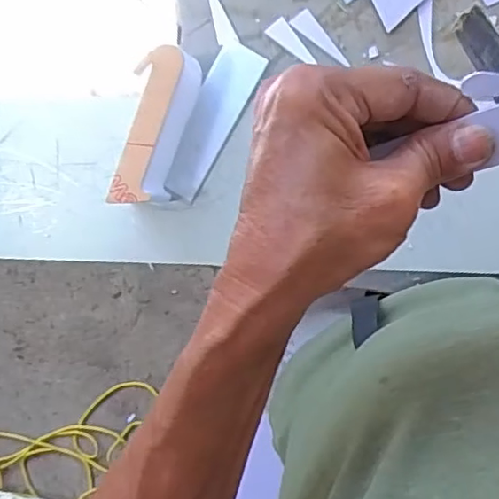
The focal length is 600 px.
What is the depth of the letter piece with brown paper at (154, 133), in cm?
48.1
